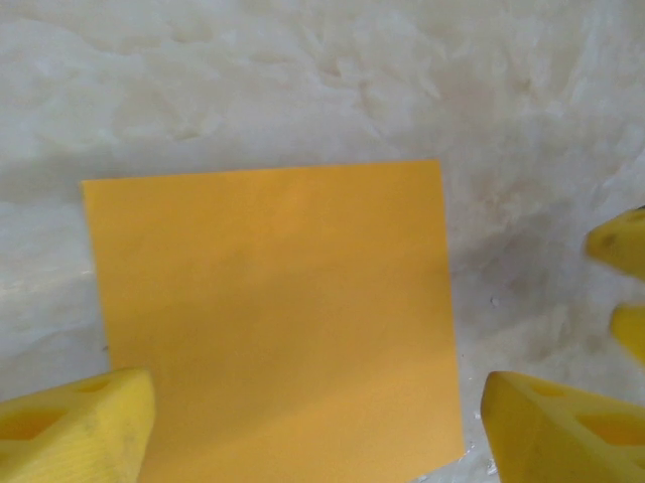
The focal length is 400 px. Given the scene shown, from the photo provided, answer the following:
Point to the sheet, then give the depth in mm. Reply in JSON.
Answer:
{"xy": [273, 313], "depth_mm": 206}

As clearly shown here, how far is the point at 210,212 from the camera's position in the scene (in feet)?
0.627

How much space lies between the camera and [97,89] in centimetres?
17.0

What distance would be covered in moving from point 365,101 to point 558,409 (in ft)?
0.624

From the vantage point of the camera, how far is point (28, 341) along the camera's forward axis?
0.163 m

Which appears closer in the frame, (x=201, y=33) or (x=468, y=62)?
(x=201, y=33)

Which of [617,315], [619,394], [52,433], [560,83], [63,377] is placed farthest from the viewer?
[619,394]

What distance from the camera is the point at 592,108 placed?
0.308 metres

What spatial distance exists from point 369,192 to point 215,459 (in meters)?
0.161

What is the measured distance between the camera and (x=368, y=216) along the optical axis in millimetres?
227

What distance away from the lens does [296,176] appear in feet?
0.685

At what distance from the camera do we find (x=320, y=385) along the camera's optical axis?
0.218 meters

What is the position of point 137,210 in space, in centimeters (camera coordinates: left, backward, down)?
(8.0, -17.8, -1.5)

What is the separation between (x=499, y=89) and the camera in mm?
267

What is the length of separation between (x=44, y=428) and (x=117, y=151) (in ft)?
0.436

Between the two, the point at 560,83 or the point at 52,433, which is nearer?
the point at 52,433

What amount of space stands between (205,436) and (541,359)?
0.243 meters

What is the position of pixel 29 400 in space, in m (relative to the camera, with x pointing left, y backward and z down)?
(0.054, -0.074, 0.029)
